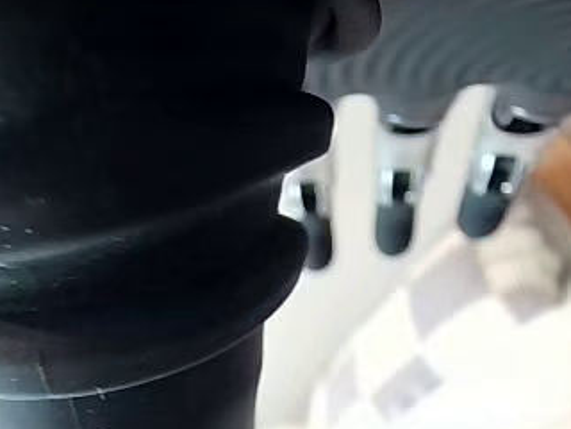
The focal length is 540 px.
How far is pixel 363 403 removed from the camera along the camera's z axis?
825 mm

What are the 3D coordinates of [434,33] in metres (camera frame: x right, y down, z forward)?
(0.025, -0.030, 0.094)

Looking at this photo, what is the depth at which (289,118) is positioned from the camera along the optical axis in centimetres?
6.8

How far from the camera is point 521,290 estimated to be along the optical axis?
675mm

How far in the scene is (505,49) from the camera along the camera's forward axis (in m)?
0.10

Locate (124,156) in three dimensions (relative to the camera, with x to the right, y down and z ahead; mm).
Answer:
(-15, -5, 54)

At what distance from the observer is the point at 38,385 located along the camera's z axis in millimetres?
61

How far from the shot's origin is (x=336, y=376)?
910mm

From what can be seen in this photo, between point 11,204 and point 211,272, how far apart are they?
22 mm

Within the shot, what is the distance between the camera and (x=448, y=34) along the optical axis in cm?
9.5

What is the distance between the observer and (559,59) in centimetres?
10.0

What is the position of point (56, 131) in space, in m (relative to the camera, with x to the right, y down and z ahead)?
(-0.021, -0.007, 0.053)

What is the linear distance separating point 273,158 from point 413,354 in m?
0.74

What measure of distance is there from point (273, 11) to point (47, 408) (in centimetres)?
5.4

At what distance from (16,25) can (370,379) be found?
82.9cm

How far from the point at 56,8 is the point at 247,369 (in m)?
0.05

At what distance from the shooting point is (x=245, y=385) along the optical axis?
78mm
